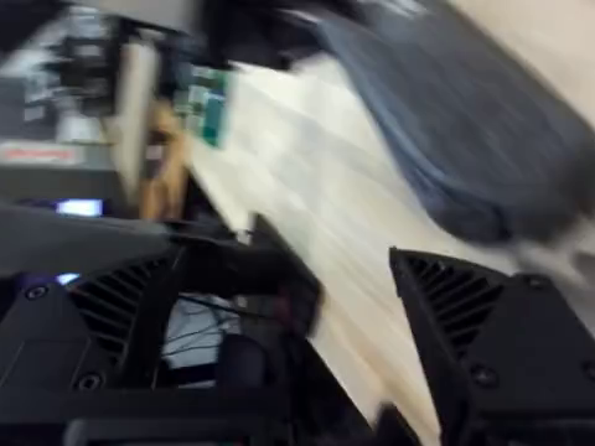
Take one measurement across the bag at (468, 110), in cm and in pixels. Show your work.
True span ≈ 9.1 cm
Opposite edges: (395, 156), (530, 72)
Apparent span = sqrt((530 - 395)^2 + (156 - 72)^2) = 159 px
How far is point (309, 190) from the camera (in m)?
0.51
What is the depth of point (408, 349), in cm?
36.1
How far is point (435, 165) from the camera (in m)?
0.23
